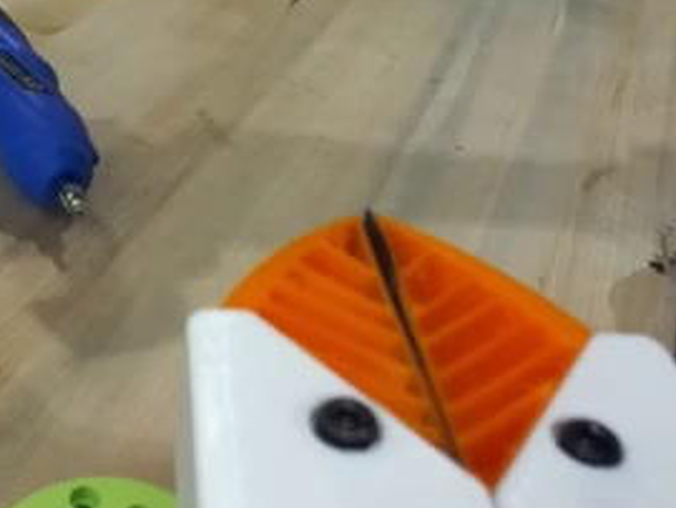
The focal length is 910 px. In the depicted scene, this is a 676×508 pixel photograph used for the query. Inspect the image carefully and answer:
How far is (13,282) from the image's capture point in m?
0.39

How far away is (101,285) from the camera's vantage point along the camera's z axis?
1.324 feet

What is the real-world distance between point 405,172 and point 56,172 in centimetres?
21.0

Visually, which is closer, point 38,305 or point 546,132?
point 38,305

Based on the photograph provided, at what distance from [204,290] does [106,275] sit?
46 millimetres

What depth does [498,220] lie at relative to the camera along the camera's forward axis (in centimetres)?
52.1

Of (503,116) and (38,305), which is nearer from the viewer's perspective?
(38,305)

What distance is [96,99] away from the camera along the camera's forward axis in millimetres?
515

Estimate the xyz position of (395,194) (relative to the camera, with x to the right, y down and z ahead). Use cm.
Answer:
(3.0, -3.3, 51.6)

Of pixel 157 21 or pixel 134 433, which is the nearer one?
pixel 134 433

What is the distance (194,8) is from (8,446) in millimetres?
386

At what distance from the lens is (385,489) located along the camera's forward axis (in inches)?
4.29

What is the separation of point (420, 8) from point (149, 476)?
47.6cm

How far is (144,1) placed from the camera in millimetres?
621

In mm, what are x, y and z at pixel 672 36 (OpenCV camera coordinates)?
(252, -170, 767)

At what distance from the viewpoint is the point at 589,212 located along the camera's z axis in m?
0.55

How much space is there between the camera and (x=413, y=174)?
536 millimetres

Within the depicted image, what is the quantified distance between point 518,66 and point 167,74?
0.26m

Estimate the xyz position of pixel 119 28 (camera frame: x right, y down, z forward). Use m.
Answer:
(-0.142, -0.148, 0.582)

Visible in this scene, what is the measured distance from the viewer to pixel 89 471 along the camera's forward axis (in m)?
0.33

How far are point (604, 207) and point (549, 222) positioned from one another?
43 millimetres
